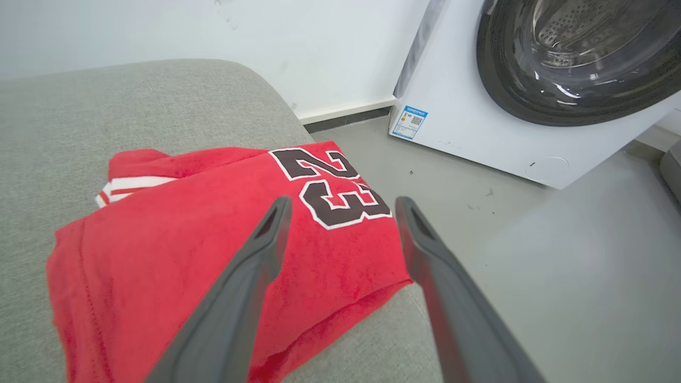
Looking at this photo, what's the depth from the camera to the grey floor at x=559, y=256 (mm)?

765

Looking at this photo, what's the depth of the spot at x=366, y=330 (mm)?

178

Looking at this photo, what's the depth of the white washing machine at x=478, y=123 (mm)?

802

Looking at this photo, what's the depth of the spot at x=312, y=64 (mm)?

629

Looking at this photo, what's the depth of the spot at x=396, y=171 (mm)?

889

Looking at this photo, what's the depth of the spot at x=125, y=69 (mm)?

289

